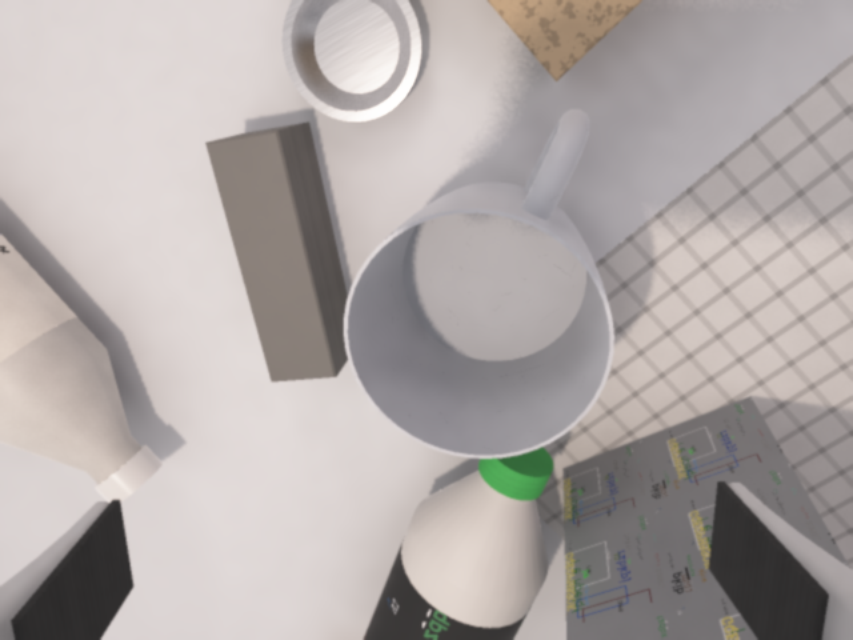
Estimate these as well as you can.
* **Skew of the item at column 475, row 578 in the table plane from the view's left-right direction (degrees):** 72 deg
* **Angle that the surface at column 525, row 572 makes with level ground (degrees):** 53 deg
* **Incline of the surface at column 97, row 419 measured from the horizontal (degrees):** 70 deg
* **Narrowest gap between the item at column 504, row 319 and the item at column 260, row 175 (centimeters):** 2.4 cm
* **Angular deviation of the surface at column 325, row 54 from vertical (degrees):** 90 deg
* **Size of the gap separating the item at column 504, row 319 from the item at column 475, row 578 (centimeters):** 2.0 cm
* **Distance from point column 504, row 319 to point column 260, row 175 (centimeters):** 12.0 cm
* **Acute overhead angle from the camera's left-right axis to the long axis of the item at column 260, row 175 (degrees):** 80 deg
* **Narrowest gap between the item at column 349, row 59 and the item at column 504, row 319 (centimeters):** 4.0 cm
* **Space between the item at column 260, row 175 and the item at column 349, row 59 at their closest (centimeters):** 0.9 cm
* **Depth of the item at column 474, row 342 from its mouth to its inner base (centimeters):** 7.2 cm
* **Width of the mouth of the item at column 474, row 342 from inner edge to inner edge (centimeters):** 8.9 cm
